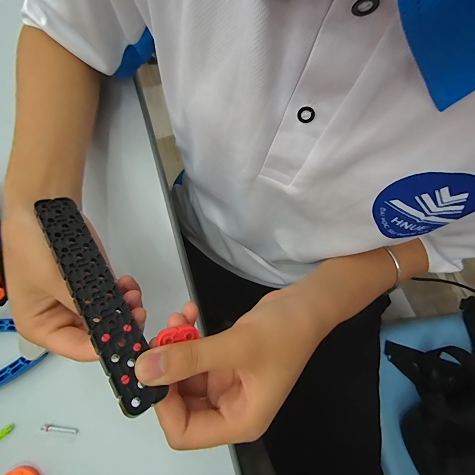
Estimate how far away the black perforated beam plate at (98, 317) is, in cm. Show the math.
Edges: (51, 199), (149, 409)
Real size ≈ 14.3 cm
Apparent size = √((149 − 51)² + (409 − 199)²) = 232 px
Focal length ≈ 290 px
Depth = focal length × real size / apparent size = 290 × 14.3 / 232 = 17.9 cm
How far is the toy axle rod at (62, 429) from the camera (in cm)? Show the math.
Edges: (41, 427), (79, 431)
Real size ≈ 3.2 cm
Apparent size = √((79 − 41)² + (431 − 427)²) = 38 px
Depth = focal length × real size / apparent size = 290 × 3.2 / 38 = 24.4 cm
